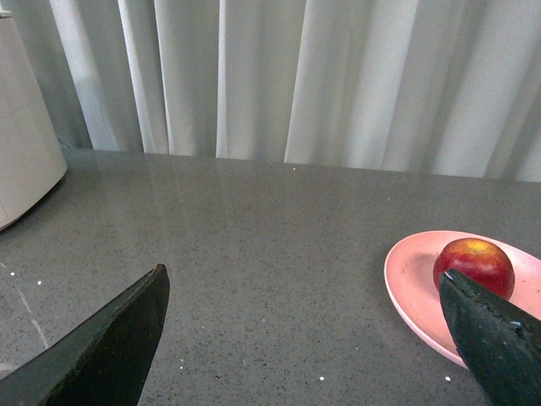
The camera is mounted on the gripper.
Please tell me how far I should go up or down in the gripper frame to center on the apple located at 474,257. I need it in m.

down: 0.161

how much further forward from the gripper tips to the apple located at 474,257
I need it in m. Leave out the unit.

0.212

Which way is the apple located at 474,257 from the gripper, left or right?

right

